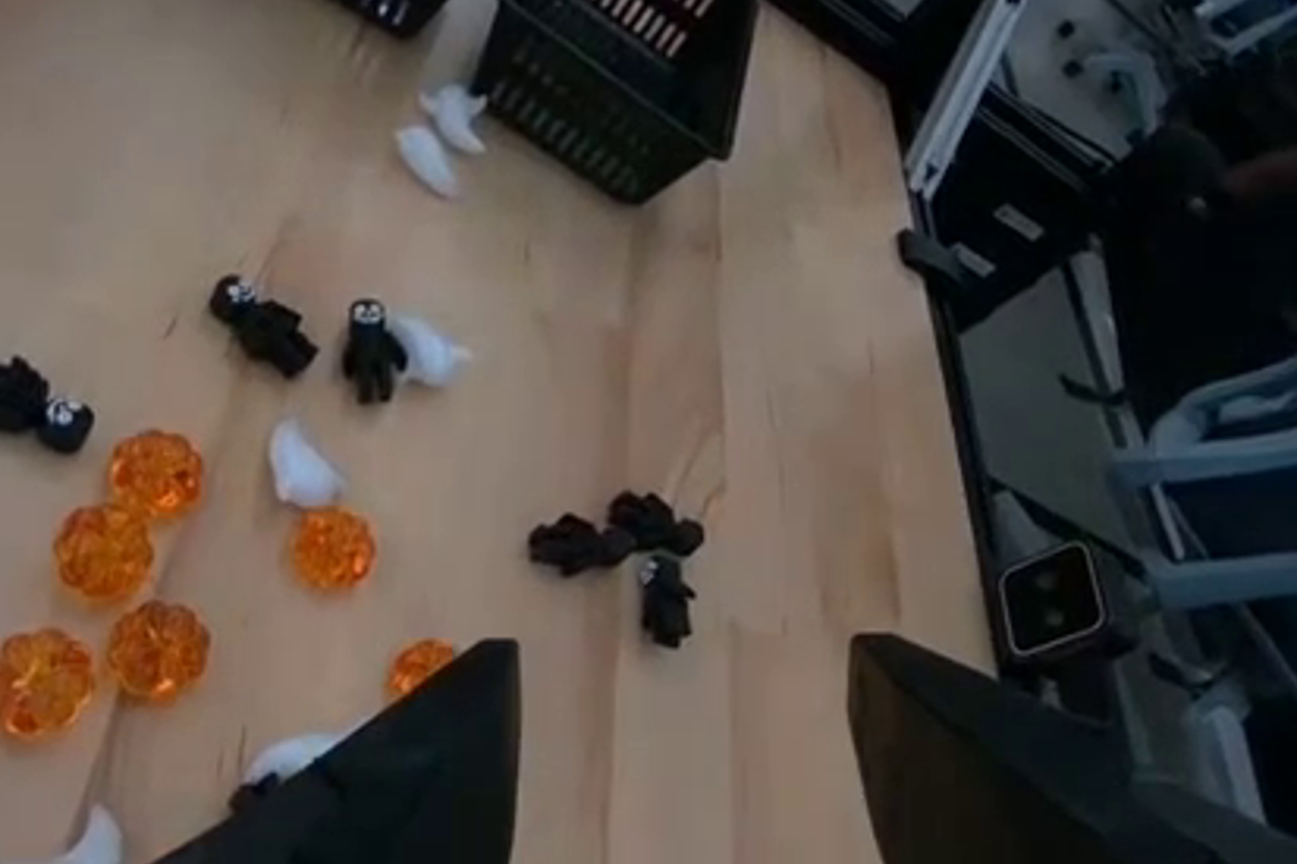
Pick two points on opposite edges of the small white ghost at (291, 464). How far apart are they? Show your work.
Real size ≈ 2.4 cm
Edges: (271, 438), (324, 504)
Size in pixels = √((324 - 271)² + (504 - 438)²) = 85 px
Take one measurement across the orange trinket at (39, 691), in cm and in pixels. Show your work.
Real size ≈ 2.2 cm
Edges: (28, 636), (47, 732)
Size in pixels = √((47 - 28)² + (732 - 636)²) = 98 px
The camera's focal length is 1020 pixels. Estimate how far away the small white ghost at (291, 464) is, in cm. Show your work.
Depth = focal length · real size / size in pixels = 1020 · 2.4 / 85 = 28.8 cm
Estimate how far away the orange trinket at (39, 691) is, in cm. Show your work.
Depth = focal length · real size / size in pixels = 1020 · 2.2 / 98 = 22.9 cm
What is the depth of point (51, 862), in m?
0.218
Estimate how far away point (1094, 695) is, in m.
0.417
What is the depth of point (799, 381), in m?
0.461
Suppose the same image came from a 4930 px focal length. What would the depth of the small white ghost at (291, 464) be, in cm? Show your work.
Depth = focal length · real size / size in pixels = 4930 · 2.4 / 85 = 139.2 cm
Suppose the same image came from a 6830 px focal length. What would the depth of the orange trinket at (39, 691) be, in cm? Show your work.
Depth = focal length · real size / size in pixels = 6830 · 2.2 / 98 = 153.3 cm
